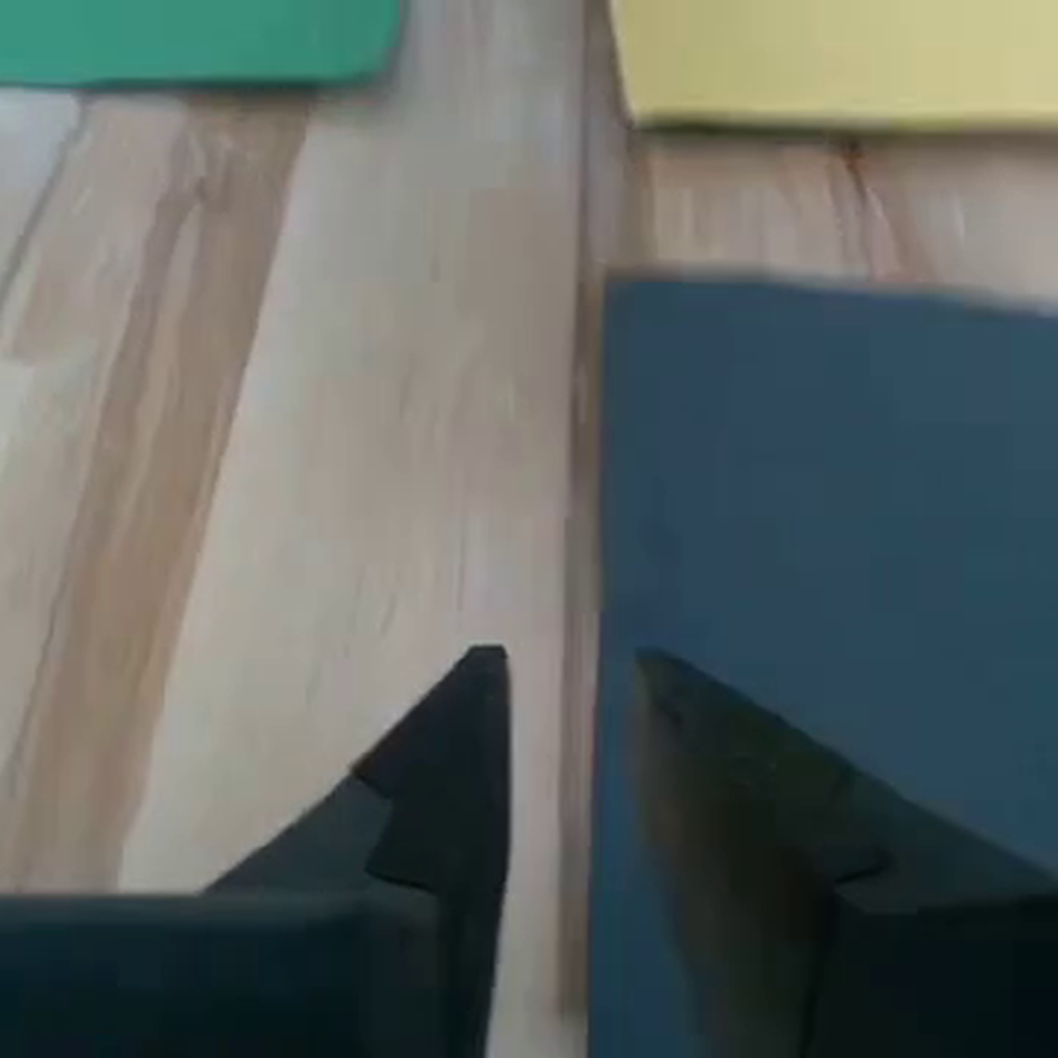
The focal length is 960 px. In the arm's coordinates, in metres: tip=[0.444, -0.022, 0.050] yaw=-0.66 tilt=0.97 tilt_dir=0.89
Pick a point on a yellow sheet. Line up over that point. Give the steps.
Yellow sheet: at (1012, 63)
Where the gripper would land: (545, 845)
Error right in the picture ≈ 0.133 m
Error up in the picture ≈ 0.209 m
Picture right, in the arm's axes = (cos(yaw), sin(yaw)) = (cos(-0.66), sin(-0.66)) = (0.790, -0.613)
Picture up, in the arm's axes = (-sin(yaw), cos(yaw)) = (0.613, 0.790)
Move = error right × picture right + error up × picture up = 0.133 × (0.790, -0.613) + 0.209 × (0.613, 0.790) = (0.233, 0.084) m
Goal = tip + move = (0.444, -0.022) + (0.233, 0.084) = (0.677, 0.062) m
Distance to move = √(0.233² + 0.084²) = 0.248 m
Lined up already (within 0.02 m)? 0.248 ≥ 0.02, so no
